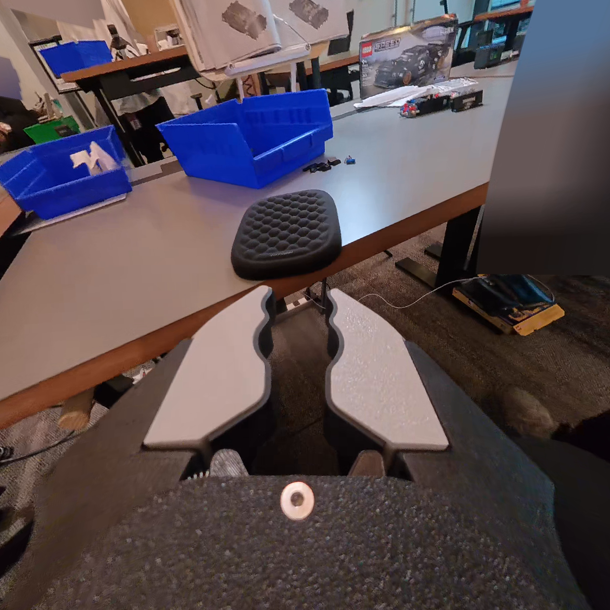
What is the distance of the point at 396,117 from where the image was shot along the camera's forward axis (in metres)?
0.680

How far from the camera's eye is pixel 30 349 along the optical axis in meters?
0.273

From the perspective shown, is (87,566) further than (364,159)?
No

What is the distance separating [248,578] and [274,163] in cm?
52.3

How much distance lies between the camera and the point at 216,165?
20.49 inches

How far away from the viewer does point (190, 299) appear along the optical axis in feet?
0.938

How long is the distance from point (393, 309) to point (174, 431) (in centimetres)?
120.4

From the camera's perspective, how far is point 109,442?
0.060 metres

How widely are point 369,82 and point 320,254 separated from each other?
924mm

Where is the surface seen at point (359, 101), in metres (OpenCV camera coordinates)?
(0.179, -0.676, 0.932)

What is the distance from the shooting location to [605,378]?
0.831m

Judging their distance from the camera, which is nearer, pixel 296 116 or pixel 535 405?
pixel 296 116

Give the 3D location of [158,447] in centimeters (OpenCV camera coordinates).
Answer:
(-3.3, 3.2, 6.0)

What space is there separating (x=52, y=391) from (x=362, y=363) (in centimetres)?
30.0

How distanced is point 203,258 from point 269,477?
329 mm

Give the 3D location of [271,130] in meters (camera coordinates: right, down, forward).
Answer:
(-0.077, -0.397, 0.635)

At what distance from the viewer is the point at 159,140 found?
2317 millimetres

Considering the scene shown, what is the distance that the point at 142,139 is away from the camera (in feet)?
7.407

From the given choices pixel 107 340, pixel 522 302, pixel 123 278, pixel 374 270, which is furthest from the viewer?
pixel 374 270

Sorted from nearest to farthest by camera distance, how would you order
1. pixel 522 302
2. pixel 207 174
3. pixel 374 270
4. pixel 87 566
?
pixel 87 566, pixel 207 174, pixel 522 302, pixel 374 270

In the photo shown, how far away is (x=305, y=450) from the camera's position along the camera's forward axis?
0.826 meters

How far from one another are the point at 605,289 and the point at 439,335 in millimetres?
671
